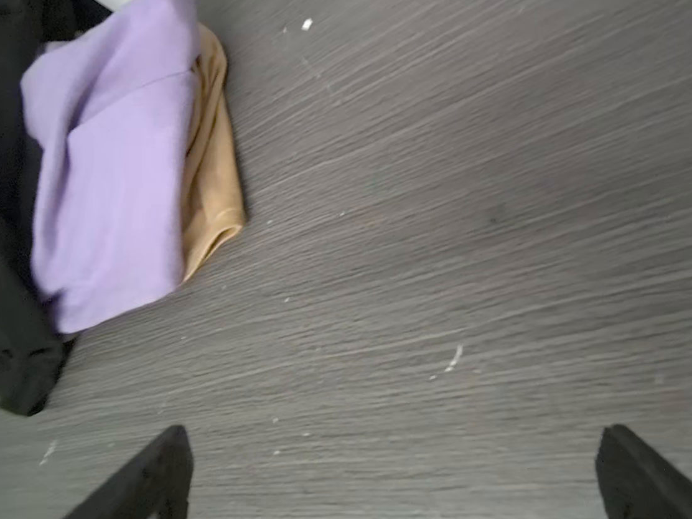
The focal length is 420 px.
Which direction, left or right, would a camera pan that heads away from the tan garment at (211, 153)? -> right
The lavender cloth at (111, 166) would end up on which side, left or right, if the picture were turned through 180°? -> right
